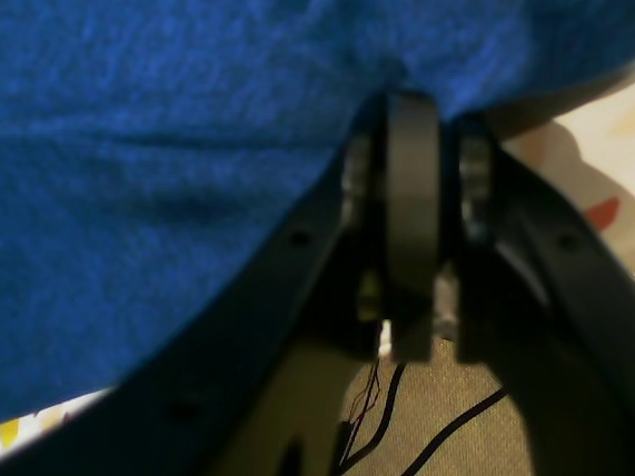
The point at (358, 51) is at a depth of 10.9 centimetres.
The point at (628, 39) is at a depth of 8.7 centimetres.
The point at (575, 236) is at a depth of 7.9 centimetres.
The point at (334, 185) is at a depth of 9.6 centimetres.
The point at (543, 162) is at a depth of 10.0 centimetres.
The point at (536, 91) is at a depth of 9.5 centimetres.
